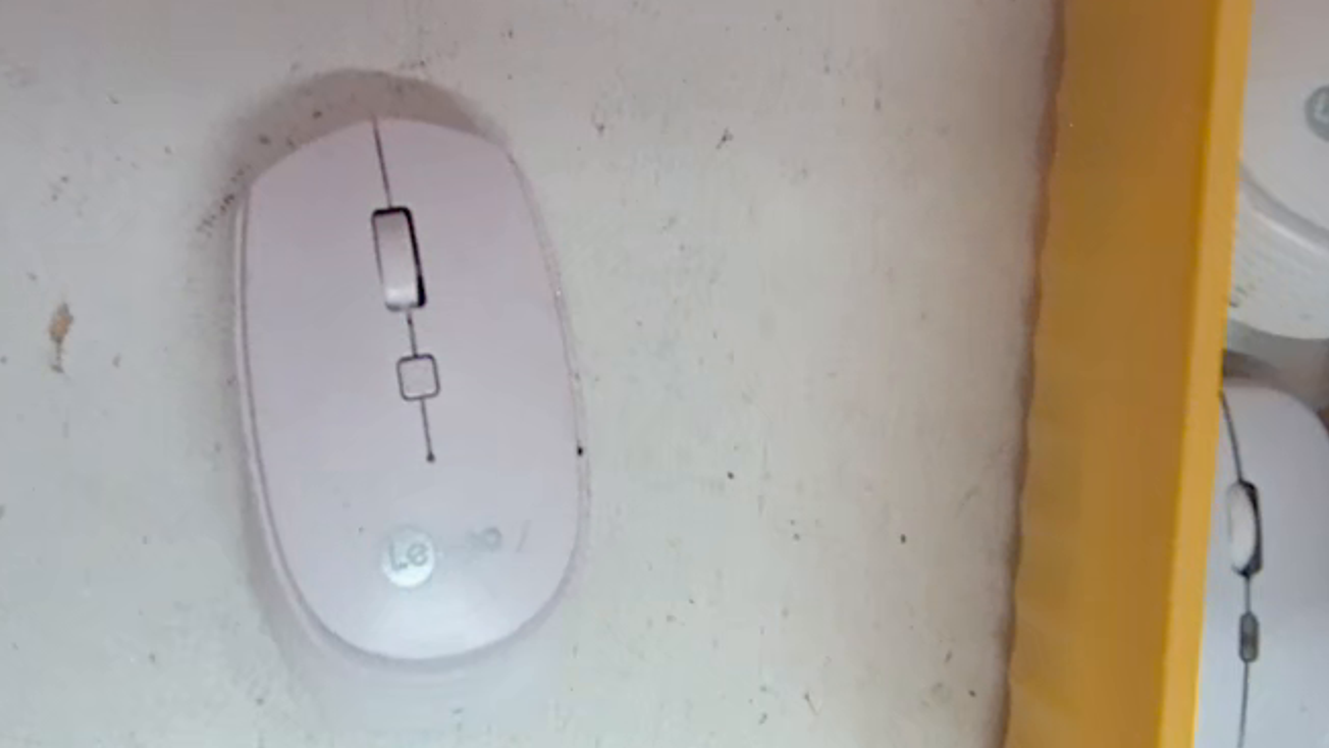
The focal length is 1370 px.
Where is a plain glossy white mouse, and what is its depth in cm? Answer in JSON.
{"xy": [408, 390], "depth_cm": 22.5}
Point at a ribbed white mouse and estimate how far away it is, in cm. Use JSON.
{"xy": [1279, 569], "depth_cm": 25.4}
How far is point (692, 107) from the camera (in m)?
0.267
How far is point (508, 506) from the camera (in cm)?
22.7
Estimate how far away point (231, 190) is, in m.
0.248
